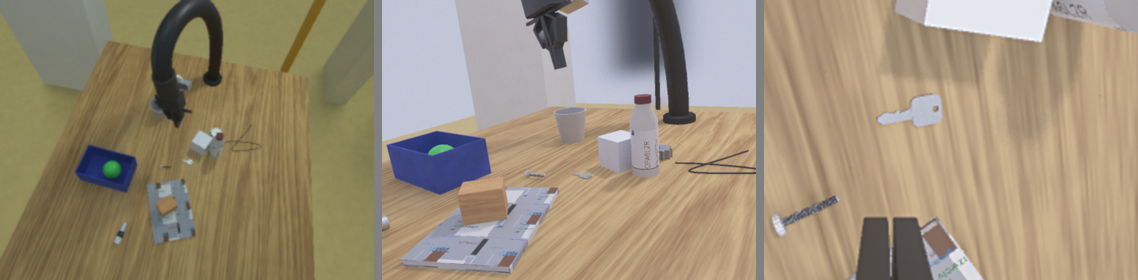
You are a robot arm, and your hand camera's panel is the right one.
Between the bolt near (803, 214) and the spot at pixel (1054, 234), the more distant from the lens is the spot at pixel (1054, 234).
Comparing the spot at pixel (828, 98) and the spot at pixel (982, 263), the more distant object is the spot at pixel (982, 263).
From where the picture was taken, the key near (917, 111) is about 33.3 cm away.
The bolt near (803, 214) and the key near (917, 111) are 9.5 cm apart.
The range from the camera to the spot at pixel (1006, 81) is 35.0 cm.
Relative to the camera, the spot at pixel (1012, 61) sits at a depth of 34.7 cm.
